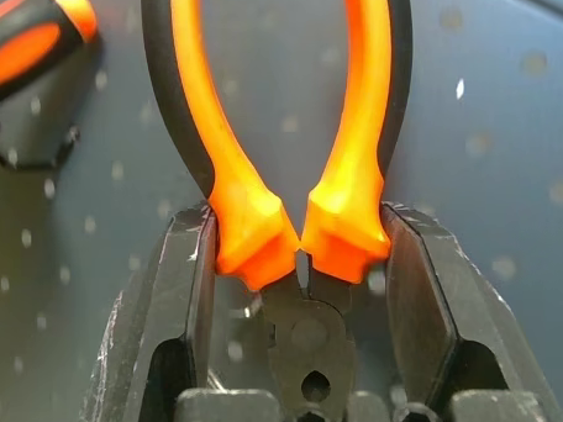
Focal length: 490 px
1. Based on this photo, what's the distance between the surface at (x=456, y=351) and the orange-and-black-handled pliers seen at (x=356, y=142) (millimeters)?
It comes to 52 mm.
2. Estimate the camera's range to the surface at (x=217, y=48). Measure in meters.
Looks like 0.160 m.
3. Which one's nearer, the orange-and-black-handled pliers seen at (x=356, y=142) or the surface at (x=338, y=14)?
The orange-and-black-handled pliers seen at (x=356, y=142).
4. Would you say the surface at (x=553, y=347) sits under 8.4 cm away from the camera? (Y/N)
N
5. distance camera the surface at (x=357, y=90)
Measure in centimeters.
That's 11.7 cm.
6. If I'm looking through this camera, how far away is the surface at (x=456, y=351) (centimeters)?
Maybe 8.9 cm.
